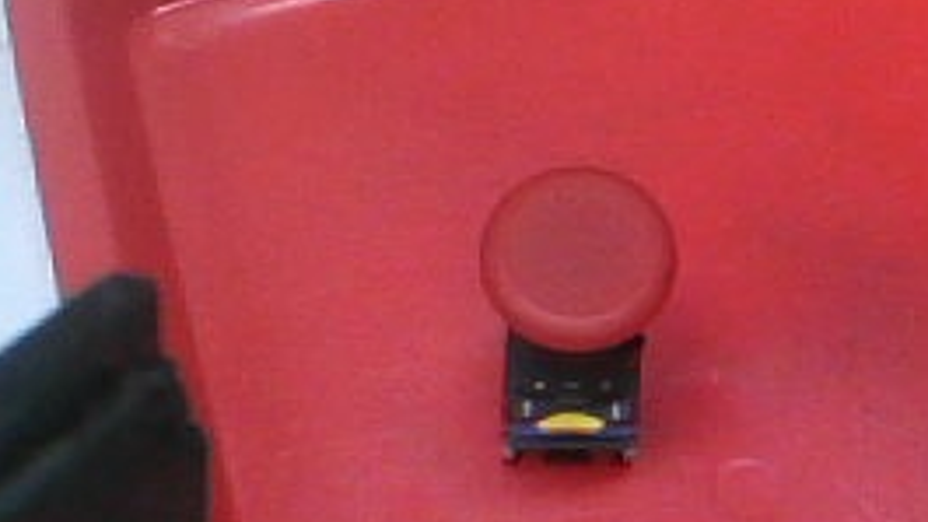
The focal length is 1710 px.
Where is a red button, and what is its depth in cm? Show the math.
Location: (579, 250)
Edge pixels: (481, 259), (674, 259)
Span in pixels = 674 - 481 = 193 px
Real span ≈ 3.7 cm
Depth = focal length * real span / span in pixels = 1710 * 3.7 / 193 = 32.8 cm
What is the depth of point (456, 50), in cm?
44.5
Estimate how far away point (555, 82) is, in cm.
44.1
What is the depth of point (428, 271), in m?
0.407
